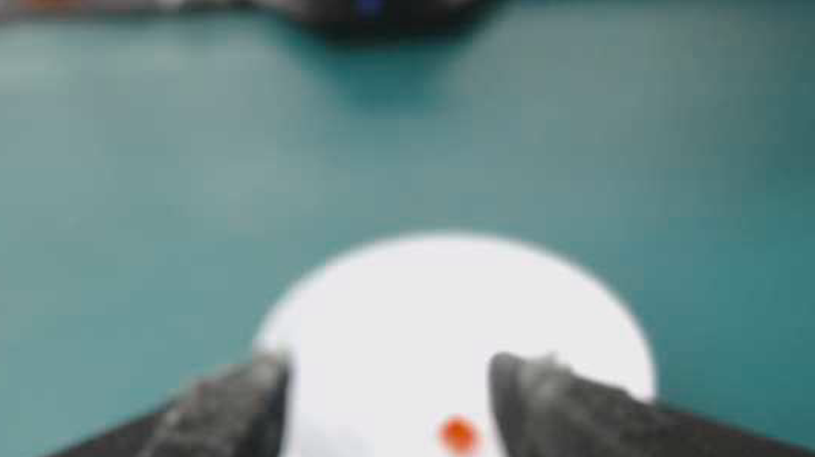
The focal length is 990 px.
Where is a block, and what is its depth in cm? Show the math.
Pixel: (459, 434)
Edge pixels: (444, 421), (473, 449)
Size in pixels = √((473 − 444)² + (449 − 421)²) = 40 px
True size ≈ 1.6 cm
Distance from the camera = focal length × true size ÷ size in pixels = 990 × 1.6 ÷ 40 = 39.6 cm
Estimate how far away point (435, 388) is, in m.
0.452
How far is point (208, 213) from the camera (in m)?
0.576
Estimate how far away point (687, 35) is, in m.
0.665
